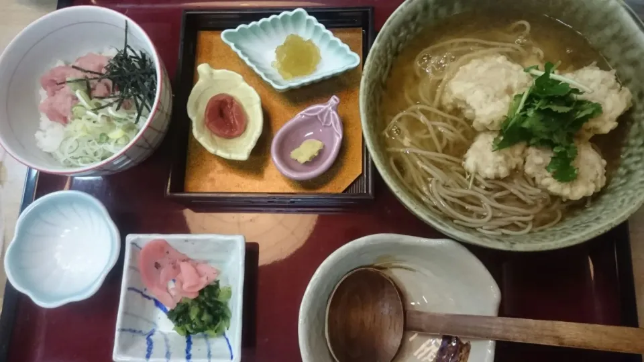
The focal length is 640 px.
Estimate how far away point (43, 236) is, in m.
0.47
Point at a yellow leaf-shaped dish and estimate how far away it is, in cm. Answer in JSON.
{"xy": [244, 99], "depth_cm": 47.6}
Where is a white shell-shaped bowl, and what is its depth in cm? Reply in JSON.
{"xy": [275, 35], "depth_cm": 49.5}
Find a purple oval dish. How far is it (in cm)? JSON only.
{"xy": [304, 131], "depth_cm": 47.7}
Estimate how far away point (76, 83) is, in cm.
46.6
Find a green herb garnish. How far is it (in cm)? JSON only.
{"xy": [549, 119], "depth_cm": 39.2}
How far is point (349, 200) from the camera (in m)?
0.45
